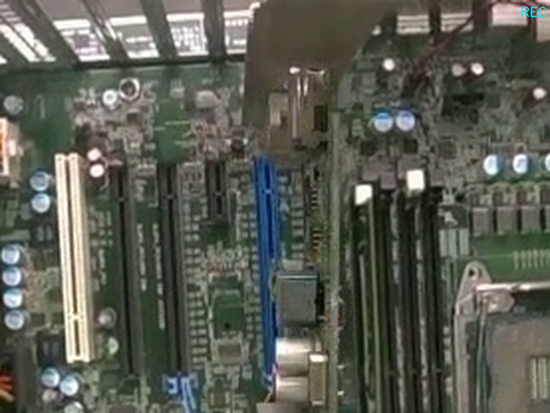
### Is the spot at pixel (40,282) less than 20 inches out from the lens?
yes

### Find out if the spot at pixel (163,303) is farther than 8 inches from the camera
yes

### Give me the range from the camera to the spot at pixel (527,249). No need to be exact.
roughly 13 inches

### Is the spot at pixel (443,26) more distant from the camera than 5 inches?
yes

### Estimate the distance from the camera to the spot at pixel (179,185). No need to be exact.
roughly 13 inches

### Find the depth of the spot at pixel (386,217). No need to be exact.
roughly 13 inches

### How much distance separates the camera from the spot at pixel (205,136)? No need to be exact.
roughly 13 inches

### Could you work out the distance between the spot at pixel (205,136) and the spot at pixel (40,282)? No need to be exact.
roughly 4 inches

